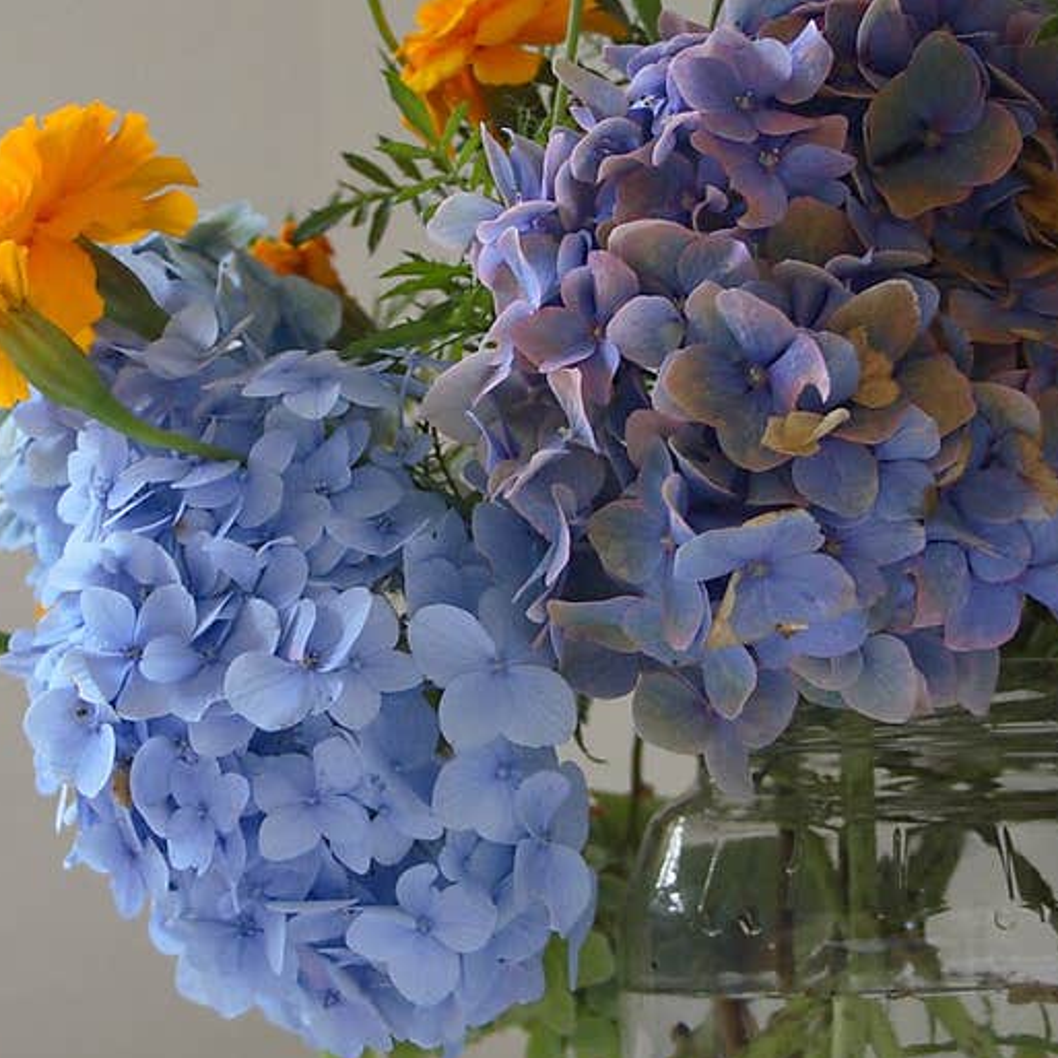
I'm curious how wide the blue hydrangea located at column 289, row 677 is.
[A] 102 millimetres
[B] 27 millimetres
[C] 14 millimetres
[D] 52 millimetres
[A] 102 millimetres

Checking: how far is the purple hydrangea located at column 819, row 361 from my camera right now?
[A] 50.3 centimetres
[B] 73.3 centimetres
[B] 73.3 centimetres

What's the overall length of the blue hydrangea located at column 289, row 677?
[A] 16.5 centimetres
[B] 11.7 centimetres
[A] 16.5 centimetres

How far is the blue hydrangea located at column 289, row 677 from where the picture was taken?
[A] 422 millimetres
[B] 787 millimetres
[B] 787 millimetres

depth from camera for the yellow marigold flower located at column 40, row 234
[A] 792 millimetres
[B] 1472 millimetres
[A] 792 millimetres

